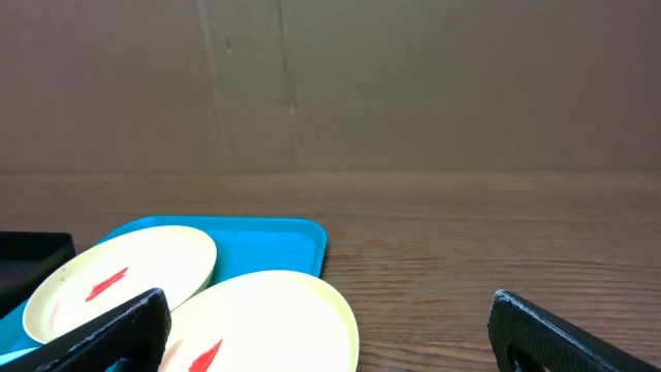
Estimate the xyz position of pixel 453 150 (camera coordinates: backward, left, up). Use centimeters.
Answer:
(-60.1, -22.7, 6.2)

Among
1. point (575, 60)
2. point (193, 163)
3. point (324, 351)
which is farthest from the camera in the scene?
point (193, 163)

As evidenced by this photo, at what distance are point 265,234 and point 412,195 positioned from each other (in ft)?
0.785

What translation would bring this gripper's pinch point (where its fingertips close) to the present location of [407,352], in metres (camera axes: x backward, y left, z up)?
(-0.189, -0.068, -0.108)

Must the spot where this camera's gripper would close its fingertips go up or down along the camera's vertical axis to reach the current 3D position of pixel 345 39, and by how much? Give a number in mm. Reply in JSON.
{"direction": "up", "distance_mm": 274}

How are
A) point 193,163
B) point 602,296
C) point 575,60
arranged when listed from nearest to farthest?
point 602,296
point 575,60
point 193,163

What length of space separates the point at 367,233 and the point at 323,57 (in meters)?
0.311

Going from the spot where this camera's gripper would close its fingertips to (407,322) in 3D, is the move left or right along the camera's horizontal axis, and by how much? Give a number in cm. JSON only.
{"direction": "right", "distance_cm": 7.5}

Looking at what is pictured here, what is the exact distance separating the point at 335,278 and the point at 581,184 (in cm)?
44.5

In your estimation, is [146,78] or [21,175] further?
[21,175]

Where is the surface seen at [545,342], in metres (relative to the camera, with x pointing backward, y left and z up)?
(-0.071, -0.047, -0.034)

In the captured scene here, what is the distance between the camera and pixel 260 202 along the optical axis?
21.78 inches

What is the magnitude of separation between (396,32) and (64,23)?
0.600 metres

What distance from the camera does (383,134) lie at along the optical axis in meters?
0.609

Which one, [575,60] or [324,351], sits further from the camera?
[575,60]

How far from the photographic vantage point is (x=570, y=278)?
1.143 feet

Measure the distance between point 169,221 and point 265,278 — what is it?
233 millimetres

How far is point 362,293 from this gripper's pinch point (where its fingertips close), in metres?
0.268

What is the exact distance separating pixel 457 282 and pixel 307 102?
395 millimetres

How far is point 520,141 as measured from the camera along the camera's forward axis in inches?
22.75

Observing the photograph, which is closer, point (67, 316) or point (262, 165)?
point (67, 316)

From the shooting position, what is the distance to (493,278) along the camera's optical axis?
14.02 inches

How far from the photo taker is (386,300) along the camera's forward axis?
1.111 feet

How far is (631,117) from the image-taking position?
0.537 m

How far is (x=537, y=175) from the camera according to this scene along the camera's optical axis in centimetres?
57.6

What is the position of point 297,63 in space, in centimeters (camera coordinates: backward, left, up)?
(-57.9, 5.1, 21.0)

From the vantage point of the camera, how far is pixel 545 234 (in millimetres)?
420
